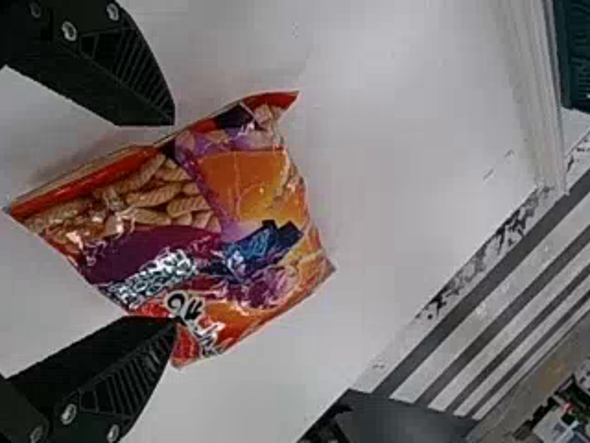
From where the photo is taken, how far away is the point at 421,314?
245.7 cm

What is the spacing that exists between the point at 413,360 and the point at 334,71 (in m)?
2.886

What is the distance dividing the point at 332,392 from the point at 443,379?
10.747ft

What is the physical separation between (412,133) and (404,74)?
0.213 feet

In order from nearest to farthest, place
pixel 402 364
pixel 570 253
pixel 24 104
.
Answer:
1. pixel 24 104
2. pixel 402 364
3. pixel 570 253

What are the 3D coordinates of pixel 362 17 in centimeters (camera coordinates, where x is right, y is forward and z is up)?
(5.0, 29.2, 15.1)

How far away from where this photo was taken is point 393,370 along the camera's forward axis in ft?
8.958

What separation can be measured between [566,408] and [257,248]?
9.001m

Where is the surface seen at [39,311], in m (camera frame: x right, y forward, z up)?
(-0.181, 0.295, -0.064)

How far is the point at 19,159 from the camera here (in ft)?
0.783

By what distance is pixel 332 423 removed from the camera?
103.09 inches

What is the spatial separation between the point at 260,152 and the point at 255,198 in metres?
0.032

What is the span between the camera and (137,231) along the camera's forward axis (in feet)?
0.808

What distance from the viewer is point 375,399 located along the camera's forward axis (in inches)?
112.66

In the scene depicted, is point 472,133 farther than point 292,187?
Yes

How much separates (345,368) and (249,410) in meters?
0.157

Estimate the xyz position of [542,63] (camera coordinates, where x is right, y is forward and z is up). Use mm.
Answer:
(241, 372, 154)

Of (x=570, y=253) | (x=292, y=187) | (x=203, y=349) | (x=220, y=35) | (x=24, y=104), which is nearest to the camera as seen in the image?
(x=24, y=104)

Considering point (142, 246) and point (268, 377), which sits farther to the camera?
point (268, 377)

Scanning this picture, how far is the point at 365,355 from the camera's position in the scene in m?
0.609

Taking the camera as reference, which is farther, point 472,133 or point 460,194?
point 460,194

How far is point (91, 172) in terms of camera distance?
238 mm

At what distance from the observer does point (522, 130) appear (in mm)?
484
